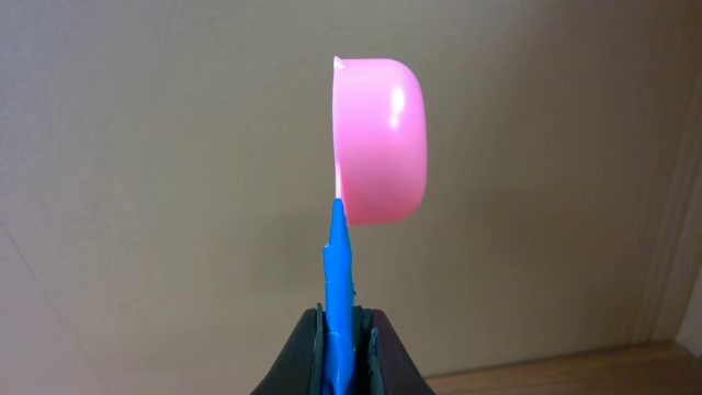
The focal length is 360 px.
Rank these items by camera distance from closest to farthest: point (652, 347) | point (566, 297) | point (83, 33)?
point (83, 33) < point (566, 297) < point (652, 347)

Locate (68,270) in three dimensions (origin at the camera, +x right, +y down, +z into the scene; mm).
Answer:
(-311, 82, 392)

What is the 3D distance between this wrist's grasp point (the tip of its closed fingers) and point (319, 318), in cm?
1.4

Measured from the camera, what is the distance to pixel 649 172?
1.232ft

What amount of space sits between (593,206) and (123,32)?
49.4 cm

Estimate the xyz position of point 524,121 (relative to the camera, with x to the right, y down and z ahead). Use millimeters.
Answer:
(174, -74, 346)

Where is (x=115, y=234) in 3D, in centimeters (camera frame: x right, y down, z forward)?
(-24.7, 4.0, 37.6)

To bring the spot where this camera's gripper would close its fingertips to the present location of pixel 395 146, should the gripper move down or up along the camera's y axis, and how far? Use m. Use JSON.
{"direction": "up", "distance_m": 0.052}

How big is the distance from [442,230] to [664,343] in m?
0.374

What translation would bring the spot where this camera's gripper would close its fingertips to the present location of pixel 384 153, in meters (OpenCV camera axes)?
(0.013, -0.050, 0.028)

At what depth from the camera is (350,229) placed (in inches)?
15.28

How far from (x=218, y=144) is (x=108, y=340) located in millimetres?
303

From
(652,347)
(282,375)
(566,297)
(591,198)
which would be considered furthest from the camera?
(652,347)

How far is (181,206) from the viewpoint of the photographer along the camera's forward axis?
36.5 centimetres

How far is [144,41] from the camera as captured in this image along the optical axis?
0.300 metres

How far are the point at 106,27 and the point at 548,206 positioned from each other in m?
0.458

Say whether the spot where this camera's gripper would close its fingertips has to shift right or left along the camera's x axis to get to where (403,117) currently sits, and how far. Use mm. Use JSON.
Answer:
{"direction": "right", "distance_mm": 19}

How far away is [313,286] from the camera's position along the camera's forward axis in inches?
16.36

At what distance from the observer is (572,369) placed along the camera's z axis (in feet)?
1.530

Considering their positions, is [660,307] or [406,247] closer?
[406,247]

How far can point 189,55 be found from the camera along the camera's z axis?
1.005 feet

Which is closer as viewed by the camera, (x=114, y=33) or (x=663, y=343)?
(x=114, y=33)

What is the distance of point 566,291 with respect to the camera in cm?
43.8

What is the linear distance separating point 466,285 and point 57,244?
461 millimetres

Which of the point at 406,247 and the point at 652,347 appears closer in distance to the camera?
the point at 406,247

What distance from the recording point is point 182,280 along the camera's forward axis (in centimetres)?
40.3

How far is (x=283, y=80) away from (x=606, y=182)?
0.351 m
